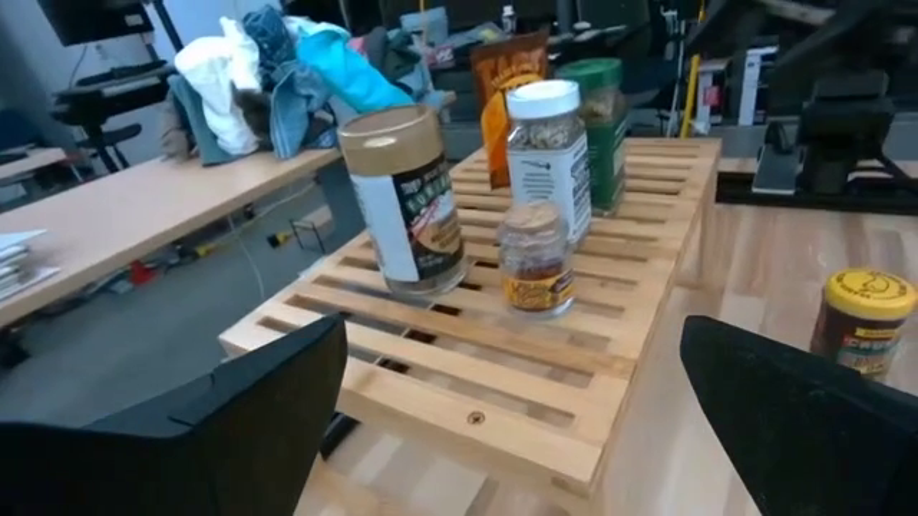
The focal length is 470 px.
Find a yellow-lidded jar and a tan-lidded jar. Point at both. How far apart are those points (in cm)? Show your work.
Yellow-lidded jar: at (868, 295), depth ≈ 32.0 cm
Tan-lidded jar: at (390, 138), depth ≈ 25.0 cm
Gap in the image plane ≈ 33.4 cm
Depth gap = 32.0 − 25.0 = 7.0 cm
Distance = √(gap in the image plane² + depth gap²) = √(33.4² + 7.0²) = 34.1 cm
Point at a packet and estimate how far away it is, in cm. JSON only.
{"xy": [508, 62], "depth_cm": 39.5}
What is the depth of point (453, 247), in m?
0.299
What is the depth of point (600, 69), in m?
0.309
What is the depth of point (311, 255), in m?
2.455
